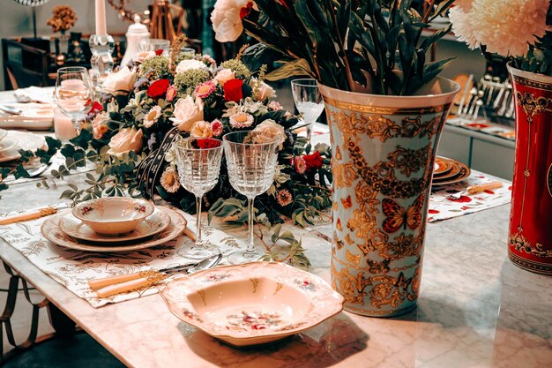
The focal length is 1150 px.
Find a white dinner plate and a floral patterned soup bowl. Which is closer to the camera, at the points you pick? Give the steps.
White dinner plate: at (78, 244), depth ≈ 188.6 cm
Floral patterned soup bowl: at (252, 301), depth ≈ 171.1 cm
Comparison: 171.1 < 188.6
Closer to the camera: floral patterned soup bowl
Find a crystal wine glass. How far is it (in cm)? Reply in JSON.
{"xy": [250, 176], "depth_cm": 185.2}
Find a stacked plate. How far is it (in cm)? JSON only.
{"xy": [122, 242], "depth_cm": 190.9}
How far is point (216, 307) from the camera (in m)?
1.69
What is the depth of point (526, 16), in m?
1.65
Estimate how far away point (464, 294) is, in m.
1.80
